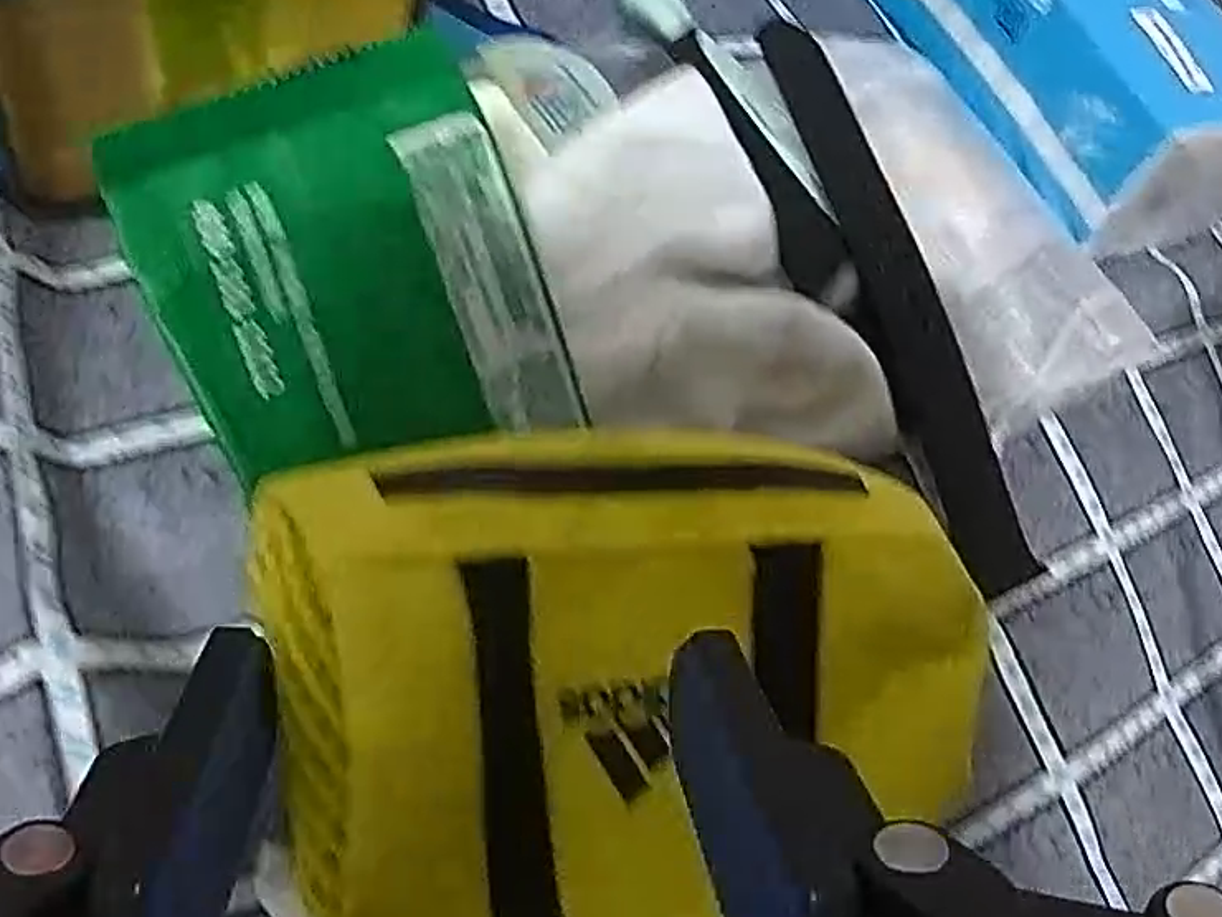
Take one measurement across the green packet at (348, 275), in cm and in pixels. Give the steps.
Physical size ≈ 5.2 cm
Endpoints: (163, 337), (522, 219)
Apparent size = √((522 - 163)² + (337 - 219)²) = 378 px
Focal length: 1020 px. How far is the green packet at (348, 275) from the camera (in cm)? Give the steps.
Distance = focal length · physical size / apparent size = 1020 · 5.2 / 378 = 14.0 cm
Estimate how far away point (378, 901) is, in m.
0.112
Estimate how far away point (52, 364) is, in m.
0.171
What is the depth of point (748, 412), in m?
0.164
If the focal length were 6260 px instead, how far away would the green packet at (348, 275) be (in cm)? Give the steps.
Distance = focal length · physical size / apparent size = 6260 · 5.2 / 378 = 86.1 cm
